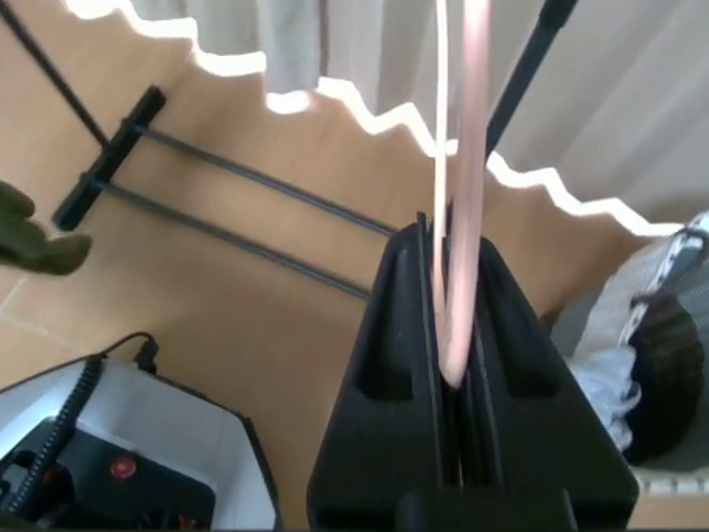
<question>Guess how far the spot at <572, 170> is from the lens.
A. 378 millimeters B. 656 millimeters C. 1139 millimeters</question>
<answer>C.</answer>
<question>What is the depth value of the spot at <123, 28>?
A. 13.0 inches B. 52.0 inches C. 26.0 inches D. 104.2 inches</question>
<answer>B.</answer>
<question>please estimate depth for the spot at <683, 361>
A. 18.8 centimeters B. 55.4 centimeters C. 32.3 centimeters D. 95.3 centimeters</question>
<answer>D.</answer>
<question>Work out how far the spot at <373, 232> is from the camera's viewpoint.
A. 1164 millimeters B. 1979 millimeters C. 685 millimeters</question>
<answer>A.</answer>
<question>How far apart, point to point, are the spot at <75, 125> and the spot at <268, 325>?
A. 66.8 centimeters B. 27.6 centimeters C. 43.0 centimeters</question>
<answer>A.</answer>
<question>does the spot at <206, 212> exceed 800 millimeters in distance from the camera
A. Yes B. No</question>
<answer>A.</answer>
